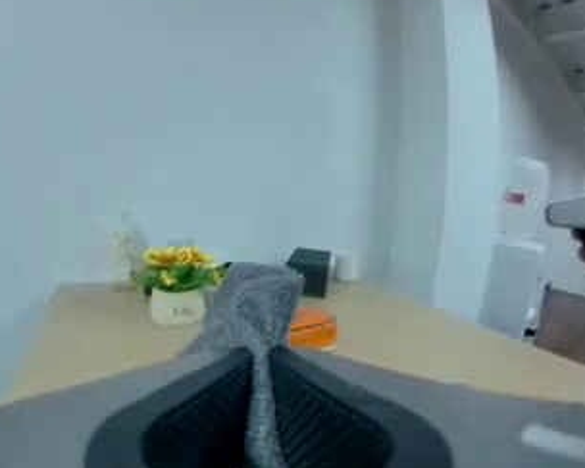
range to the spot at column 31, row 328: 0.657 meters.
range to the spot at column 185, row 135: 0.797 meters.
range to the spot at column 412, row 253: 1.254 meters.
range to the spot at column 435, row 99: 1.098 meters.
